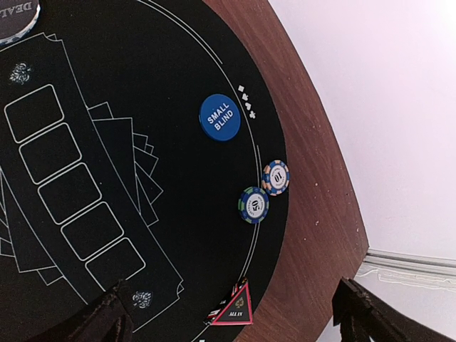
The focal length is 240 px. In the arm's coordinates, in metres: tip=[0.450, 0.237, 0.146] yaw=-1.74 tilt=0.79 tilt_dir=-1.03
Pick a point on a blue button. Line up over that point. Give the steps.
Blue button: pixel (219, 113)
Spot straight below the gripper: (145, 242)
Gap right in the image ≈ 0.073 m
Gap up in the image ≈ 0.120 m
Image right, in the arm's axes = (cos(yaw), sin(yaw)) = (cos(-1.74), sin(-1.74)) = (-0.168, -0.986)
Image up, in the arm's axes = (-sin(yaw), cos(yaw)) = (0.986, -0.168)
Move = gap right × image right + gap up × image up = 0.073 × (-0.168, -0.986) + 0.120 × (0.986, -0.168) = (0.106, -0.092) m
Target = tip + move = (0.450, 0.237) + (0.106, -0.092) = (0.556, 0.145) m
Length of the move = √(0.106² + (-0.092)²) = 0.140 m
Lined up before moving (within 0.02 m)? 0.140 ≥ 0.02, so no
